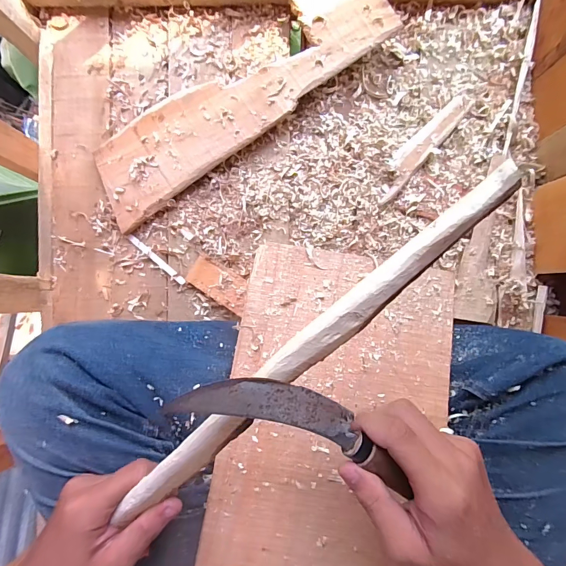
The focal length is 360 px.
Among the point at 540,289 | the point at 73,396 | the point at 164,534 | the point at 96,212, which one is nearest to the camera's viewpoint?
the point at 73,396

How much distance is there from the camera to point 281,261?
34.4 cm

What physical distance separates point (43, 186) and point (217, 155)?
0.268 meters

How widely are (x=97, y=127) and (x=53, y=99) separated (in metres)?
0.077

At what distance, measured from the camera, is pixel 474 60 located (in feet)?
1.657

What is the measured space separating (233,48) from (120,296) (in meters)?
0.395

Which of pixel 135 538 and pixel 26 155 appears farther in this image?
pixel 26 155

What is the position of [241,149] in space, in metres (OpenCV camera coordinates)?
(-0.058, -0.188, 0.508)

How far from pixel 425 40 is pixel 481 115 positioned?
0.131m

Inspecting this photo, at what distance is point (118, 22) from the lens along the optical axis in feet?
1.740

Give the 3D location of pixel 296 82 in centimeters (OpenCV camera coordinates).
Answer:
(1.8, -26.7, 48.3)

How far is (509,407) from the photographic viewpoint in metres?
0.318

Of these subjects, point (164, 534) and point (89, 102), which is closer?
point (164, 534)

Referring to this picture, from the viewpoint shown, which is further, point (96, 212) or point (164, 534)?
point (96, 212)

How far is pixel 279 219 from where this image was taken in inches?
20.29

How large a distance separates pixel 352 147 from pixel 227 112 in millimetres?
181

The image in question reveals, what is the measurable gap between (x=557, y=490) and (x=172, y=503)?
12.45 inches

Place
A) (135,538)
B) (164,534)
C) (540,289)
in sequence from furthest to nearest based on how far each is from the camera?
(540,289) → (164,534) → (135,538)

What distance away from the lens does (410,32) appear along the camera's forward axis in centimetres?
51.0

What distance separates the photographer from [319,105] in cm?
51.8

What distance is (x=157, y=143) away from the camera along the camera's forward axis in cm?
50.5

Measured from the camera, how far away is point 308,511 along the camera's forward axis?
0.305m

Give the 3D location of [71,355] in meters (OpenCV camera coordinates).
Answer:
(-0.168, 0.058, 0.288)
